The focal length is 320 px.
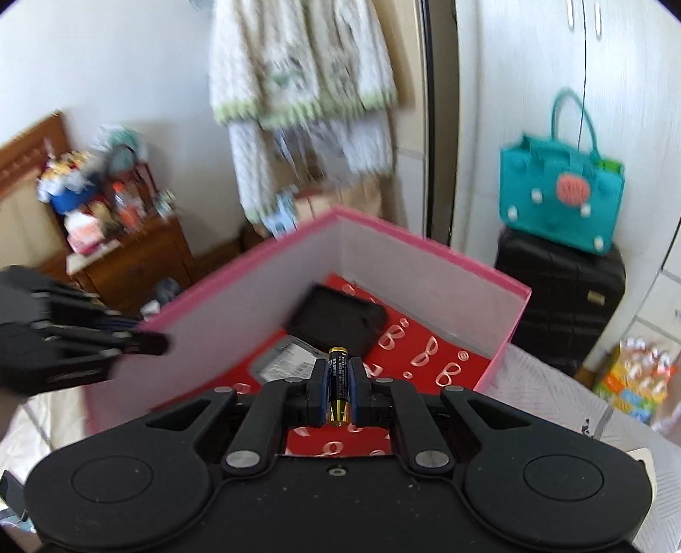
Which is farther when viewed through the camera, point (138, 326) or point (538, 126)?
point (538, 126)

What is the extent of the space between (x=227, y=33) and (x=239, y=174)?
1.469ft

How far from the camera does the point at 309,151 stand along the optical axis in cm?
149.3

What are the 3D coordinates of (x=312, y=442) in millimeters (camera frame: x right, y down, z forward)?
(-22, 129, 224)

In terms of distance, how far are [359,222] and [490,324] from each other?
0.155 m

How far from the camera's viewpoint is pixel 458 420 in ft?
0.236

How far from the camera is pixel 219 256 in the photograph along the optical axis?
1618mm

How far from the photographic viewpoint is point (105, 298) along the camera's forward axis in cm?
91.5

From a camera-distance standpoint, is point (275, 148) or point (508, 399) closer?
point (508, 399)

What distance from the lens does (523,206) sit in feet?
2.159

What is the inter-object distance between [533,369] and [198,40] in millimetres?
1547

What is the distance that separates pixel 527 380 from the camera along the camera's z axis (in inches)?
10.29

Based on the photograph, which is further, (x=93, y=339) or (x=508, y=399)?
(x=508, y=399)

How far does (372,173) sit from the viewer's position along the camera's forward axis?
46.05 inches

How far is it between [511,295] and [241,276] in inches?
8.64

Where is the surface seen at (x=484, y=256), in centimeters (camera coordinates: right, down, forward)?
(49.5, -7.3, 101.8)

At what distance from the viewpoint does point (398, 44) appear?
0.860 metres

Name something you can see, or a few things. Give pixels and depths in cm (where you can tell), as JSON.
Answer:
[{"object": "small black-and-gold cylindrical battery", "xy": [338, 384]}, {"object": "pink cardboard box", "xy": [426, 251], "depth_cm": 26.5}]
